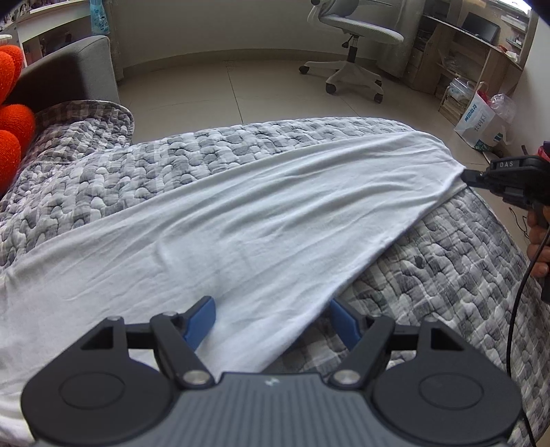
Query: nearer the camera? the quilted bed at pixel (457, 275) or the spot at pixel (326, 342)
Result: The spot at pixel (326, 342).
Query: nearer the camera? the spot at pixel (413, 373) or the white garment at pixel (213, 220)
Result: The spot at pixel (413, 373).
Query: nearer the camera? the spot at pixel (395, 162) or the spot at pixel (441, 303)
Result: The spot at pixel (441, 303).
Query: nearer the camera? the spot at pixel (377, 208) or the spot at pixel (161, 58)
Result: The spot at pixel (377, 208).
Query: Can you tell how far the spot at pixel (67, 297) is from the camera? Roughly is fine.
Result: About 6 inches.
Query: How far are the white garment at pixel (213, 220) and the quilted bed at pixel (457, 275) from each other? Roughly is fine.
Result: About 9 inches.
Query: How far from the spot at pixel (441, 303) is the spot at pixel (326, 342)? Roughly is fine.
Result: About 4 inches.
Query: How long would a straight line from the spot at pixel (67, 297) to the spot at pixel (377, 208) be? Roughly is fine.
Result: About 10 inches.
